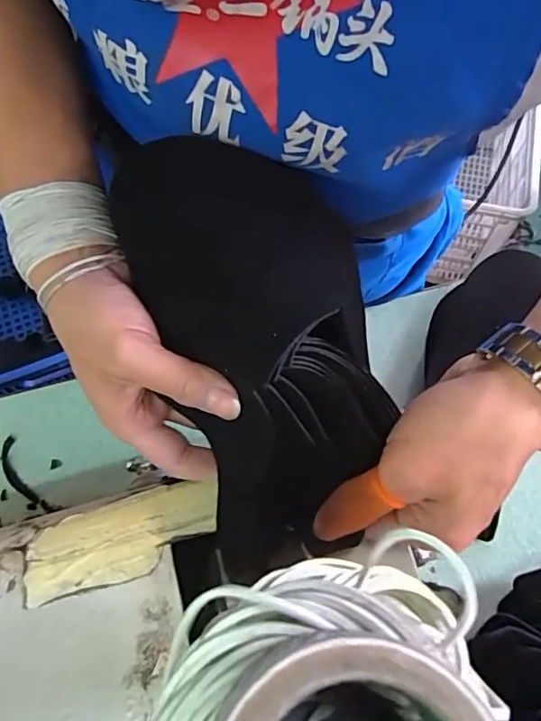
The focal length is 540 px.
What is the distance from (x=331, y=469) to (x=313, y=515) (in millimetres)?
28

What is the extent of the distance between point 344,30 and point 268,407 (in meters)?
0.171

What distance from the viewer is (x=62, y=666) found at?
0.264 m

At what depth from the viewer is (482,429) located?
8.80 inches

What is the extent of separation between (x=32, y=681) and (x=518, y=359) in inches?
10.78

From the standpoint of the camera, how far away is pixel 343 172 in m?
0.280

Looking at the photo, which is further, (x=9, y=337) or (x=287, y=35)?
(x=9, y=337)

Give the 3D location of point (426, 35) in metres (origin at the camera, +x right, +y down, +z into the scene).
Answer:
(0.063, -0.131, 0.216)

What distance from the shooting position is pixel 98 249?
289 millimetres

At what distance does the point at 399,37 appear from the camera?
22.0 centimetres

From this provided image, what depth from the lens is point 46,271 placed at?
275 millimetres

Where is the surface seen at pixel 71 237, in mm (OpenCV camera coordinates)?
(-104, -65, 281)

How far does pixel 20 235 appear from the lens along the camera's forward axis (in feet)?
0.916

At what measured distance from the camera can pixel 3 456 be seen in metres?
0.443

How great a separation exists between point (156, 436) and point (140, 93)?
7.15 inches

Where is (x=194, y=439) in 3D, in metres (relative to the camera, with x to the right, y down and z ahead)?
(-0.043, 0.045, 0.305)

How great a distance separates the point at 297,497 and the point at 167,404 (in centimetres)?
8.9

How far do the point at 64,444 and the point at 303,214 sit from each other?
290mm

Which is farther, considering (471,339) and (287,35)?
(471,339)

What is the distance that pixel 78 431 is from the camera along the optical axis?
452 millimetres

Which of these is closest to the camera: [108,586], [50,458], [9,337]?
[108,586]

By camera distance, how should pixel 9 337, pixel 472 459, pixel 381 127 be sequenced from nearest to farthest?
pixel 472 459 < pixel 381 127 < pixel 9 337

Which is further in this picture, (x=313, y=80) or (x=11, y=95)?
(x=11, y=95)
